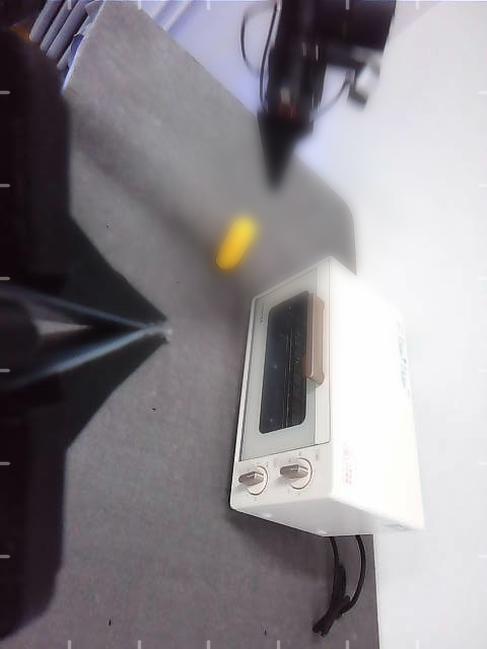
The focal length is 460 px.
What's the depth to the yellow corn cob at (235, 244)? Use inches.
31.6 inches.

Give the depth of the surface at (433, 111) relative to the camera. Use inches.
46.8 inches.

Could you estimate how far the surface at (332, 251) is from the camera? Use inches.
44.5 inches.

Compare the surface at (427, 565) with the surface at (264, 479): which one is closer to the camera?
The surface at (264, 479).

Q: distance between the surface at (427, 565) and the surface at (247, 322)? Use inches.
20.5 inches.

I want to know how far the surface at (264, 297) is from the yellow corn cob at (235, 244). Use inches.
4.1 inches.

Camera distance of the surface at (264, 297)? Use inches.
31.6 inches.

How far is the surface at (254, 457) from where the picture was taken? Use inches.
25.1 inches.

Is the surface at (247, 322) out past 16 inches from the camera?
Yes.

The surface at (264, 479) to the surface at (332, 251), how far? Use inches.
27.1 inches.

